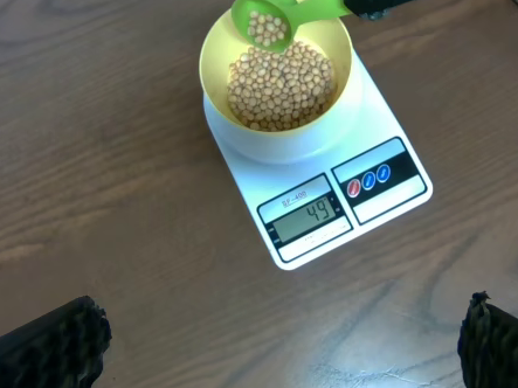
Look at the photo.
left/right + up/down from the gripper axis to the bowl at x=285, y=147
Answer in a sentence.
To line the gripper up with the bowl at x=285, y=147 in its own frame, it should move 1 mm left and 32 mm down.
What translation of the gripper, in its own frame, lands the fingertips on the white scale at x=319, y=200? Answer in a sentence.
The gripper should go 29 mm right, 80 mm down and 221 mm forward.
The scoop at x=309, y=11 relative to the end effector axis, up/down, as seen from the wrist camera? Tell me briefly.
69 mm up in the tool frame.
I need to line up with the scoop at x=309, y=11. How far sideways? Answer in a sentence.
My estimate is 14 mm right.
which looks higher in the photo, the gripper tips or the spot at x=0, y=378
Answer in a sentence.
In the photo, the gripper tips appear higher than the spot at x=0, y=378.
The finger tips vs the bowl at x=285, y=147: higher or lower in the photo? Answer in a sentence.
The finger tips are lower in the photo.
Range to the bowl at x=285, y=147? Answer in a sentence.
It's roughly 309 mm from the lens.
